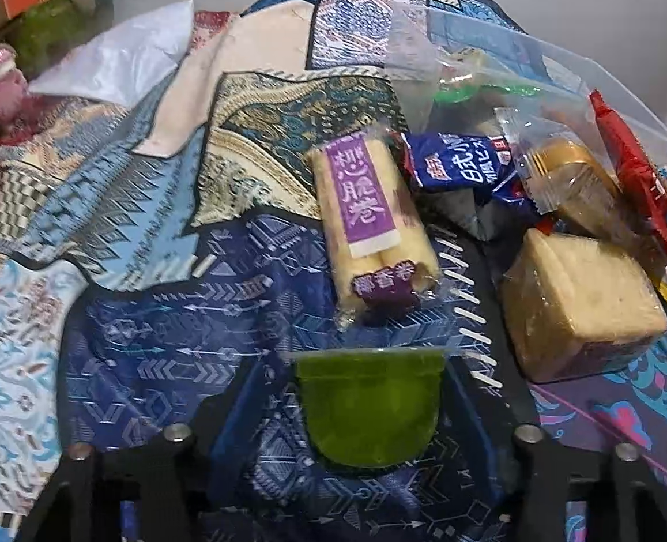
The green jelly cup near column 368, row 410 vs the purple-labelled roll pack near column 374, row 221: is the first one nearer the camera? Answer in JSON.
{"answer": true}
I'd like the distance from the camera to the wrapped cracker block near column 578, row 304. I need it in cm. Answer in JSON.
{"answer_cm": 11.0}
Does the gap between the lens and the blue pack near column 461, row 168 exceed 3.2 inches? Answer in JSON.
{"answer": true}
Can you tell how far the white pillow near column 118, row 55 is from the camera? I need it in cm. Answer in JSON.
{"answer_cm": 57.6}
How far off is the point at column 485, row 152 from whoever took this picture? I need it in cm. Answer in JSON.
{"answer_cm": 15.6}
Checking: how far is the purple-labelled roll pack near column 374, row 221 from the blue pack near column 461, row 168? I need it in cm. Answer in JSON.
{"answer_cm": 4.9}
